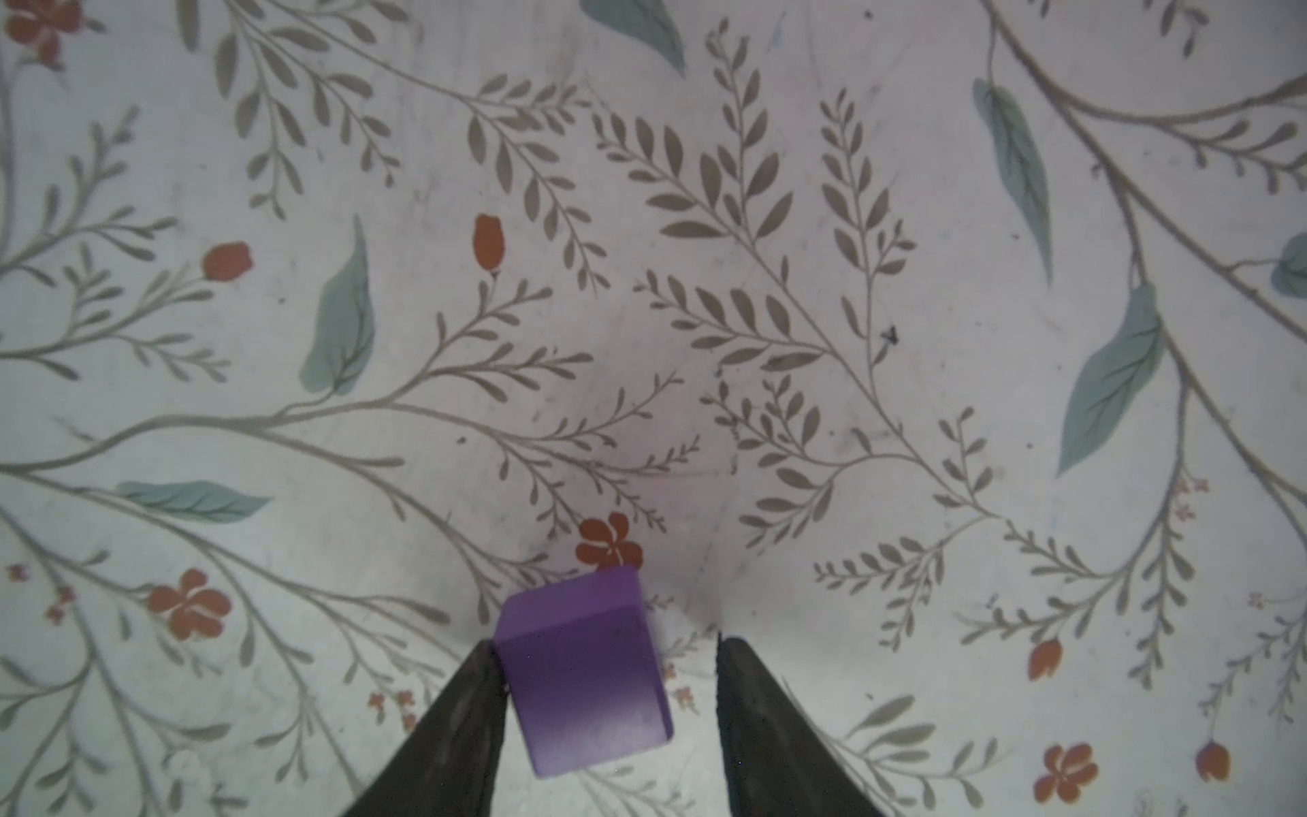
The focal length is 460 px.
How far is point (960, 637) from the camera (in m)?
0.107
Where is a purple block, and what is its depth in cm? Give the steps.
Position in the image: (574, 645)
Opposite edges: (510, 691), (654, 652)
Span in pixels = √((654 - 510)² + (691 - 652)²) = 149 px
Real span ≈ 2.8 cm
Distance from the camera = focal length · real span / span in pixels = 460 · 2.8 / 149 = 8.6 cm
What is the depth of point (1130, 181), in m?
0.094
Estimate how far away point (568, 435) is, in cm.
9.7
